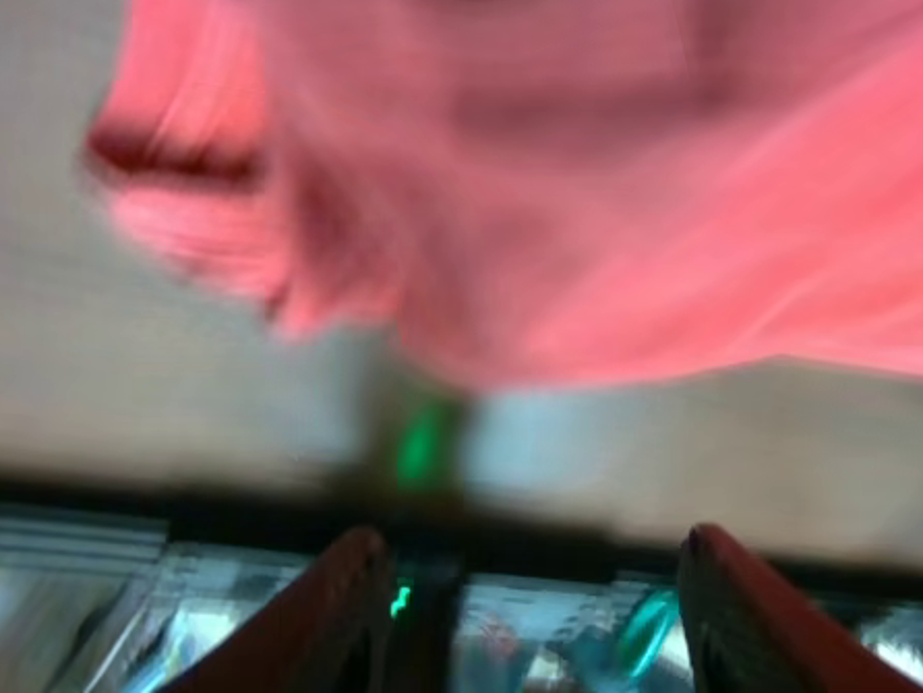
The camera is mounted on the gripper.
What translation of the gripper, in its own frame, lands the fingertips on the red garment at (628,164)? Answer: Right: 2.4cm, then up: 3.4cm, then forward: 9.6cm
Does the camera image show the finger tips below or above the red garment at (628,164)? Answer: Below
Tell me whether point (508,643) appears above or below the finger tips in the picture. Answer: Below
